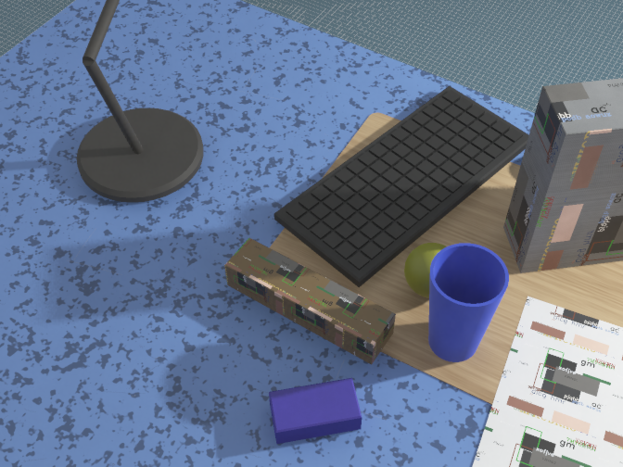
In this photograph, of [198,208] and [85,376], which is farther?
[198,208]

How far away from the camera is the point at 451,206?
92.2cm

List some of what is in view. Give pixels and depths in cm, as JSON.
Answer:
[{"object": "cup", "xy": [464, 283], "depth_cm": 79.4}, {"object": "block", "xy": [314, 410], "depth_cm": 75.1}, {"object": "keyboard", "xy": [401, 183], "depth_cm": 93.4}, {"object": "box", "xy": [616, 168], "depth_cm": 76.2}]

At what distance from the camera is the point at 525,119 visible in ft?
3.364

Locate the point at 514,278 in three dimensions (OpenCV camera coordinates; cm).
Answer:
(21.4, 4.7, 87.2)

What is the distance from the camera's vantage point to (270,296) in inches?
32.67

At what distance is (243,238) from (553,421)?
0.371 metres

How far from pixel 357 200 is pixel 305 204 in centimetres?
5.8

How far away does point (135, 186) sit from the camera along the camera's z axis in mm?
934

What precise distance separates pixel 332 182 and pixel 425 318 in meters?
0.196

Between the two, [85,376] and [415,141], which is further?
[415,141]

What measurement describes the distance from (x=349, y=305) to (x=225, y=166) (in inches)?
10.42

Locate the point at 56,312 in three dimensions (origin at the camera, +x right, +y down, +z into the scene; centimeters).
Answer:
(-26.1, 8.1, 85.0)

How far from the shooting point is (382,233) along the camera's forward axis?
0.890m

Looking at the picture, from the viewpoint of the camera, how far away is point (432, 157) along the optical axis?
3.150 feet

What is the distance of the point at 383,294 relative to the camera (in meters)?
0.861

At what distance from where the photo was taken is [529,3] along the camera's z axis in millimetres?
2395
